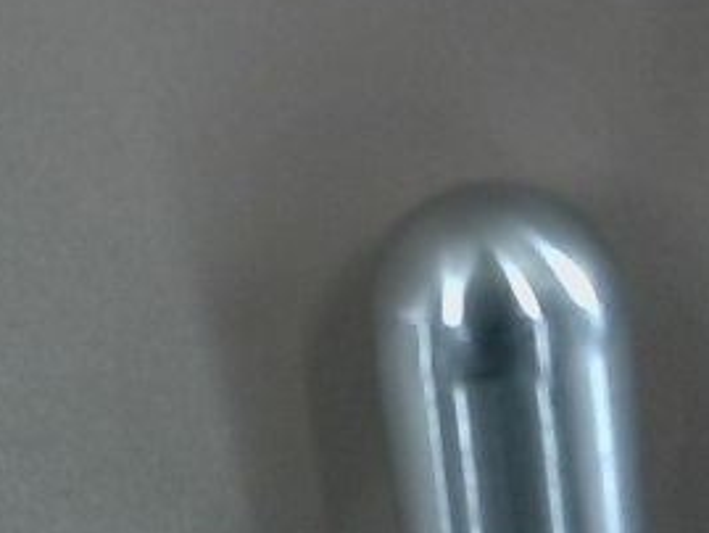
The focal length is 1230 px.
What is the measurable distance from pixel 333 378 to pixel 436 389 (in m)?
0.015

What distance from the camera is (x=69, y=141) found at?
12.5 cm

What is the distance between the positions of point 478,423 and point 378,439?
17 mm

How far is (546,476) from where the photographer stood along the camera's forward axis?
0.126 meters

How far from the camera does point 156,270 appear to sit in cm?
13.0

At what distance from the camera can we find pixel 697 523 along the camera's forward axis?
0.140 m

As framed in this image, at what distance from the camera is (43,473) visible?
0.466 feet

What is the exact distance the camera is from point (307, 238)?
5.04 inches

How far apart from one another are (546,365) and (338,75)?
3.6 centimetres

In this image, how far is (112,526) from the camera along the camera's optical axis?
5.70 inches

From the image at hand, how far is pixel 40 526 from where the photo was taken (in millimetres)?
145

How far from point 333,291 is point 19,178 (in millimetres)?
34

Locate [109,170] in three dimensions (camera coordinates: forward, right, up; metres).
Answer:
(0.126, -0.025, 0.010)

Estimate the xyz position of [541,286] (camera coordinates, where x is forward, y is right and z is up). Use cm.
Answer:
(12.1, 1.9, -0.2)

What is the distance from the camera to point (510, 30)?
0.385 ft

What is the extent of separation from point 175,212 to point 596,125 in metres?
0.044

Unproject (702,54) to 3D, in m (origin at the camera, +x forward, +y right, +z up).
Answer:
(0.117, 0.034, 0.021)

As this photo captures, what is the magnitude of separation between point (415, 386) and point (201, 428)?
27 mm
